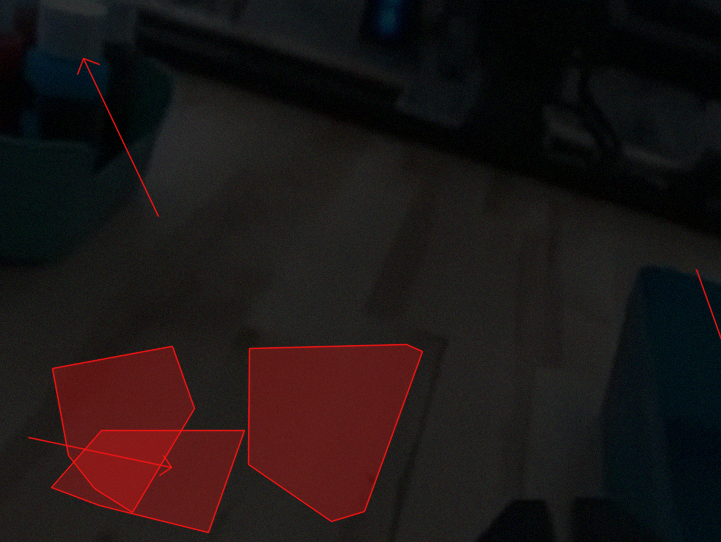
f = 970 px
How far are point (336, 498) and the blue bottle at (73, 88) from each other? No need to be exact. 9 in
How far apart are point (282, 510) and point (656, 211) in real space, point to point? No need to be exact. 18 in
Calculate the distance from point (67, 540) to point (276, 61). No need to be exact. 21 in
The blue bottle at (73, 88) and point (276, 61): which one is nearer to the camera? the blue bottle at (73, 88)
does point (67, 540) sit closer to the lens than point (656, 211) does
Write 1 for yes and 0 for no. 1
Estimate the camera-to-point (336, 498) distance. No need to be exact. 13 in
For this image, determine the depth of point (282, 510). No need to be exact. 13 in
